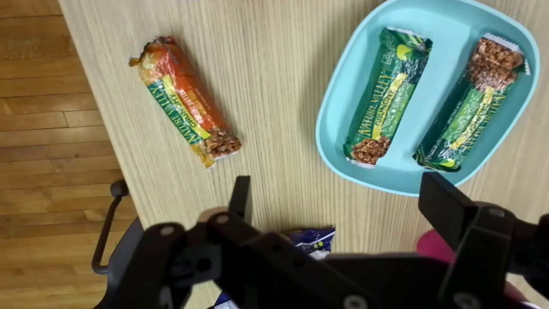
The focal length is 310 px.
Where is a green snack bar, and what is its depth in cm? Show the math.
Location: (405, 48)
Edges: (364, 166), (409, 31)
Size in pixels = sqrt((409 - 364)**2 + (166 - 31)**2) = 142 px
Actual size ~ 12.9 cm
Distance = focal length * actual size / size in pixels = 310 * 12.9 / 142 = 28.2 cm
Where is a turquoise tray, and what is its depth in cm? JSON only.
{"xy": [452, 22], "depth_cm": 28.1}
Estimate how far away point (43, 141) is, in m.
1.089
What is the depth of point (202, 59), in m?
0.288
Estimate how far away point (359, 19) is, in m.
0.278
